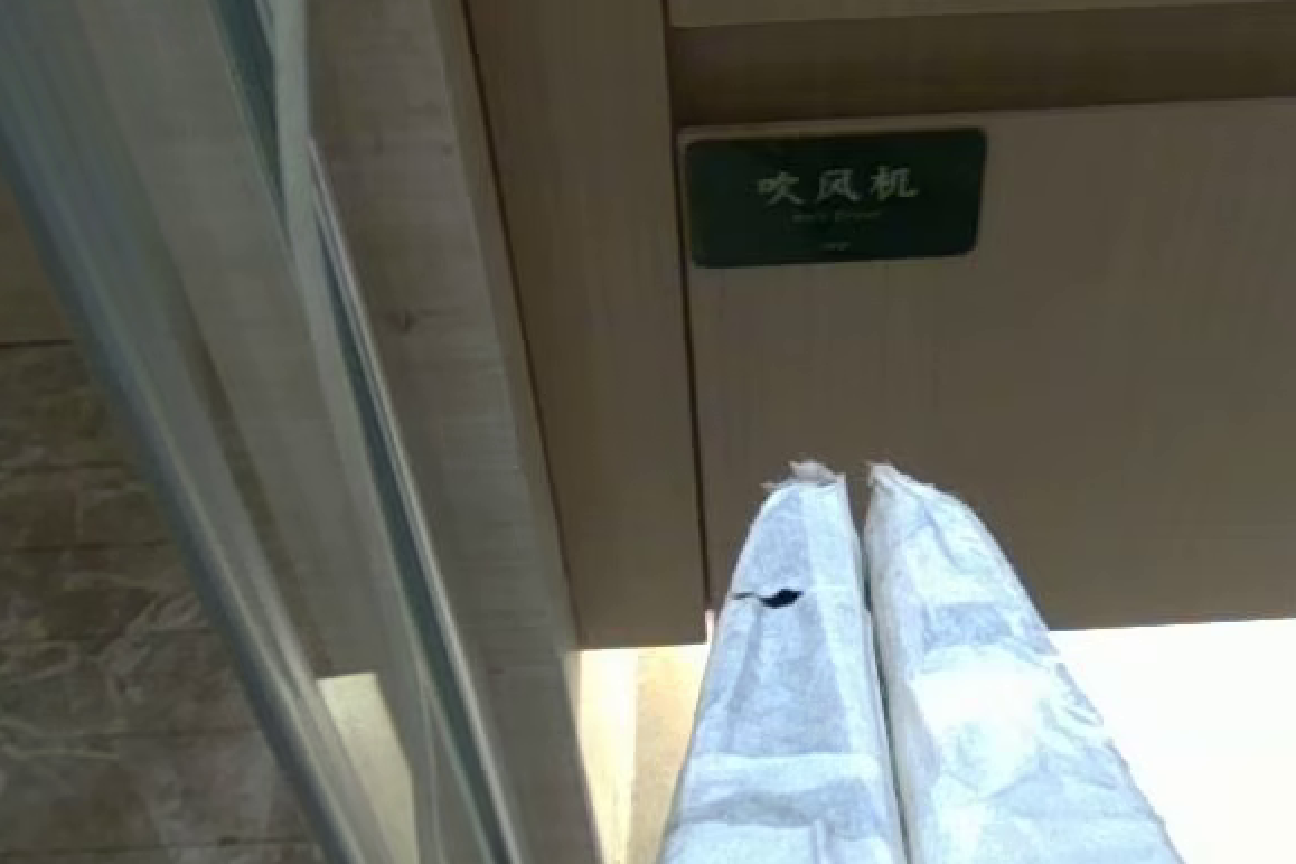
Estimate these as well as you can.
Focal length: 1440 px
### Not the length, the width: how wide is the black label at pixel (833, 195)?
5 cm

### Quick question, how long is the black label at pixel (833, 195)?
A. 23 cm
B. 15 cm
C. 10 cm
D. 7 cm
C

